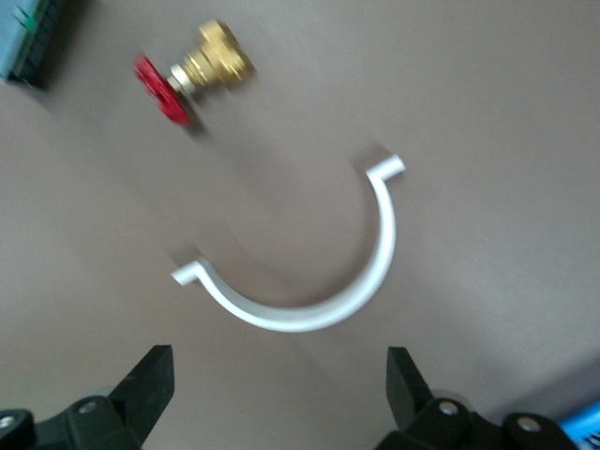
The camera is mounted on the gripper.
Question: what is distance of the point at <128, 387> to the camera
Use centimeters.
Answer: 11.7 cm

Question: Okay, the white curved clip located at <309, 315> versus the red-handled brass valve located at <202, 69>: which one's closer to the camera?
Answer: The red-handled brass valve

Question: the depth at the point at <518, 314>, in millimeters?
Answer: 297 mm

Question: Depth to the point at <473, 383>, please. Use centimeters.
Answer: 31.3 cm

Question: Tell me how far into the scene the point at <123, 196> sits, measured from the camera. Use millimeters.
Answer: 308 mm

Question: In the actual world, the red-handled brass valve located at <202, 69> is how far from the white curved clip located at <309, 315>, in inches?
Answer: 8.0 in

